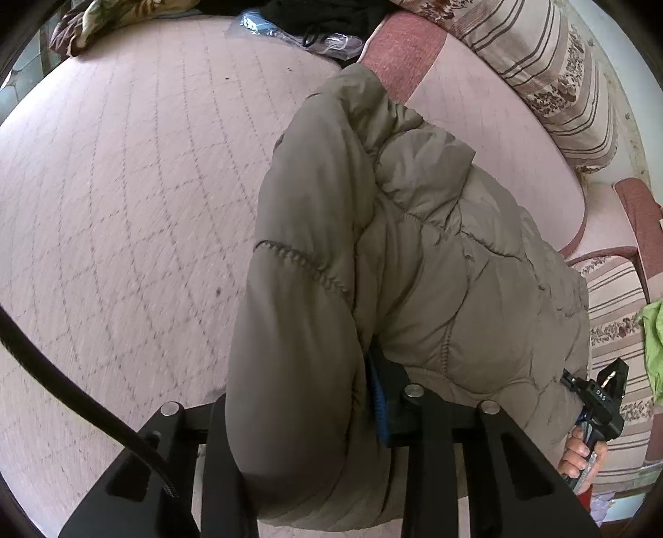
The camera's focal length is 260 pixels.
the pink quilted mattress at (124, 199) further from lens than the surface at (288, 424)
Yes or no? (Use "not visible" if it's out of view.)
yes
